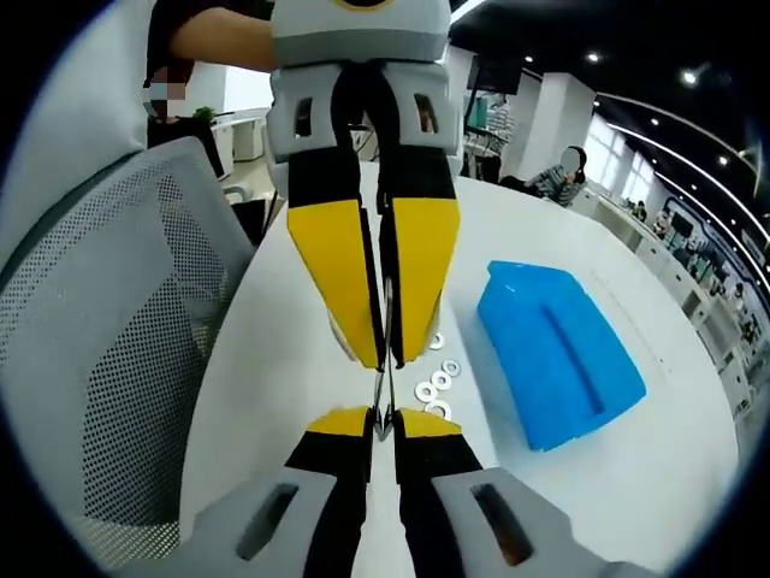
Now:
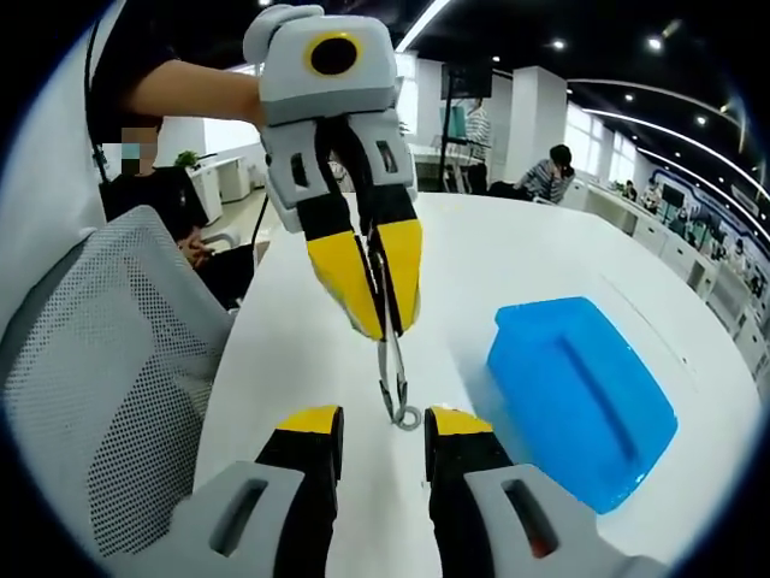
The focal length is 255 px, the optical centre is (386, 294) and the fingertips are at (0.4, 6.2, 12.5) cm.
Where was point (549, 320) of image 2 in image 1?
[535, 285]
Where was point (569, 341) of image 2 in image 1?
[552, 310]
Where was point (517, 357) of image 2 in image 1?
[505, 312]
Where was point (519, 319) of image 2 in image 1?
[508, 275]
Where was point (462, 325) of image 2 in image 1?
[459, 279]
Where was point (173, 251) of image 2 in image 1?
[211, 182]
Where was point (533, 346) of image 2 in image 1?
[520, 306]
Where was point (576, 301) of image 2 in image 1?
[561, 273]
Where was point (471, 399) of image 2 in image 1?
[462, 336]
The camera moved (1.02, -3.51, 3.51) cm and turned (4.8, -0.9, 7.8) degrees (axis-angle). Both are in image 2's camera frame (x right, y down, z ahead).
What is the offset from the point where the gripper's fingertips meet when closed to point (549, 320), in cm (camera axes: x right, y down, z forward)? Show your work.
Same point in image 1: (535, 285)
Lens distortion: too large to triangulate
Depth ~ 19.6 cm
Right of the camera ~ 14.7 cm
Down from the camera ~ 2.4 cm
From the fingertips = (right, down, depth) - fingertips = (14.7, 2.4, 19.6) - (0.4, 6.2, 12.5) = (14.3, -3.8, 7.1) cm
Between the fingers? no
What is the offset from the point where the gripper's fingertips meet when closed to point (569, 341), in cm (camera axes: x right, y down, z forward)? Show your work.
Same point in image 1: (552, 310)
Lens distortion: too large to triangulate
Depth ~ 20.7 cm
Right of the camera ~ 18.6 cm
Down from the camera ~ 4.8 cm
From the fingertips = (right, down, depth) - fingertips = (18.6, 4.8, 20.7) - (0.4, 6.2, 12.5) = (18.2, -1.4, 8.2) cm
Between the fingers? no
